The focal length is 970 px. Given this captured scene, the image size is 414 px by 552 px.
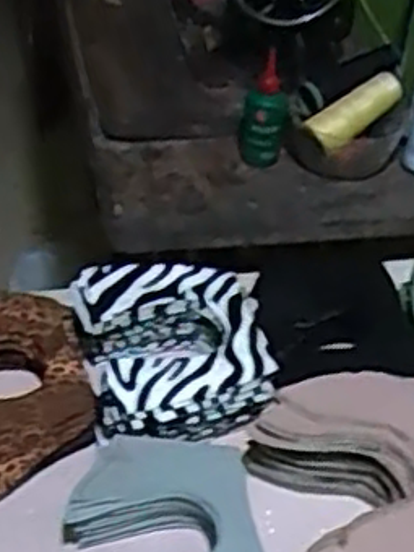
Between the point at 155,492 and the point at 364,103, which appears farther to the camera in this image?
the point at 364,103

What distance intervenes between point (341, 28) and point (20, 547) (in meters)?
0.673

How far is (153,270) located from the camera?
76.7 cm

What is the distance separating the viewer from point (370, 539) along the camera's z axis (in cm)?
58.3

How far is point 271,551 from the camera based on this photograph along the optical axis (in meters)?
0.643

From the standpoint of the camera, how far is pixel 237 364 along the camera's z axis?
710 millimetres

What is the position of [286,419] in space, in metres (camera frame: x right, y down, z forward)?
(0.056, 0.101, 0.671)

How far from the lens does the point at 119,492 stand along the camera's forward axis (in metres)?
0.625

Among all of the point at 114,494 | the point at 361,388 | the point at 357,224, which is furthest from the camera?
the point at 357,224

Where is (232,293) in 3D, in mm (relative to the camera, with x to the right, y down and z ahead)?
(20, 14, 765)

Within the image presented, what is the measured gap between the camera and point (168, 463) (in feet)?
2.099

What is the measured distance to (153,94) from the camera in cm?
106.0

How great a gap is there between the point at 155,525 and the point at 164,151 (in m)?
0.474

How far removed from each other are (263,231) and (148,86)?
23.7 cm

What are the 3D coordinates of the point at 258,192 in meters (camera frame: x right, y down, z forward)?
(0.051, -0.082, 0.965)

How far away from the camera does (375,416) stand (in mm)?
681

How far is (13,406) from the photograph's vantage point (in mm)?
697

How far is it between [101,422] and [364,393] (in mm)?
189

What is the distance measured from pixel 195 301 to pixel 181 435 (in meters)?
0.121

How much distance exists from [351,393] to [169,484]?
0.153 meters

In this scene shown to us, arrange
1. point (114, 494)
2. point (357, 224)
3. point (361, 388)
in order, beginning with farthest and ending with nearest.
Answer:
point (357, 224) → point (361, 388) → point (114, 494)

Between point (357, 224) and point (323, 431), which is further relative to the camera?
point (357, 224)
